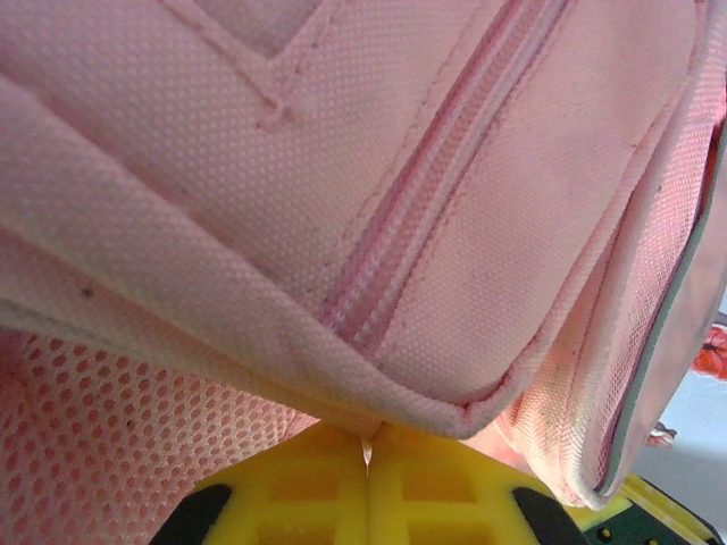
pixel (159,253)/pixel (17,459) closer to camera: pixel (159,253)
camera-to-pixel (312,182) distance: 2.7 in
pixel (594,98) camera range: 3.9 in
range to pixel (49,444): 3.4 in
